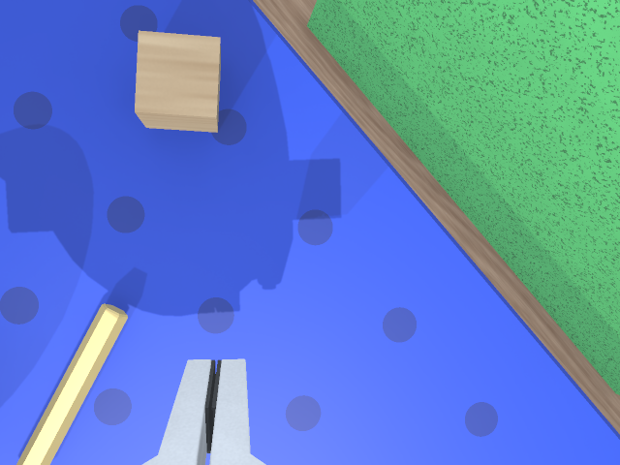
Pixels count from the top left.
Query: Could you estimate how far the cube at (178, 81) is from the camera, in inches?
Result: 6.4
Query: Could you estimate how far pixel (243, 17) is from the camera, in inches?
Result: 7.5
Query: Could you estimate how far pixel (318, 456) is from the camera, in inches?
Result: 7.7
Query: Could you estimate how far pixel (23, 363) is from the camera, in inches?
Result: 7.1
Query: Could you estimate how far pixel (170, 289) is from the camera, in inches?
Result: 7.4
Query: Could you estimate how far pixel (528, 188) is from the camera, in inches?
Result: 32.6
